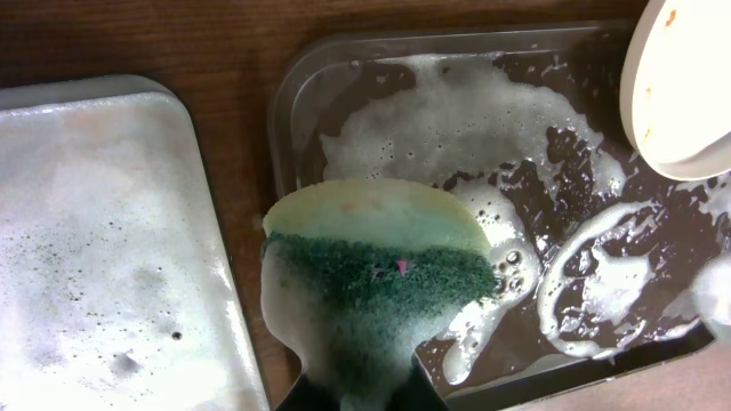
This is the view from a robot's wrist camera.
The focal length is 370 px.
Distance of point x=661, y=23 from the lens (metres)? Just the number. 0.231
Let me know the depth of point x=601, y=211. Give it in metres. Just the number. 0.297
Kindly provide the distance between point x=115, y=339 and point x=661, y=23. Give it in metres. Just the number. 0.395
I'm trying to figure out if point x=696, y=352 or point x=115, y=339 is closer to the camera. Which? point x=115, y=339
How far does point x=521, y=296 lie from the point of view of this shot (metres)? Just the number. 0.302
